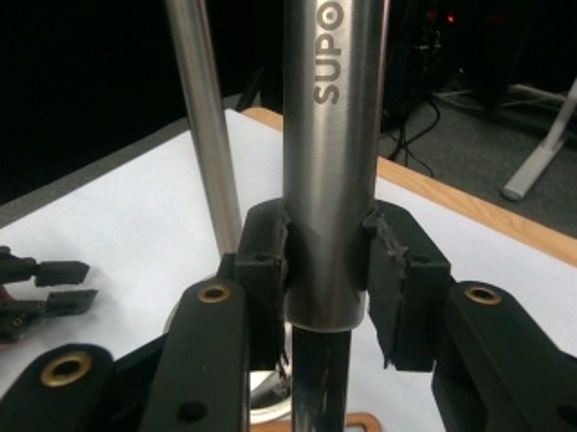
depth reading for point (161, 324) ... 34.6cm
point-to-point distance point (231, 364)–point (424, 114) ... 192.5cm
Euclidean point (561, 175)–point (354, 184) ... 170.4cm
farther from lens, point (354, 184) or point (561, 175) ... point (561, 175)
point (311, 96) depth from viewpoint ... 8.9cm
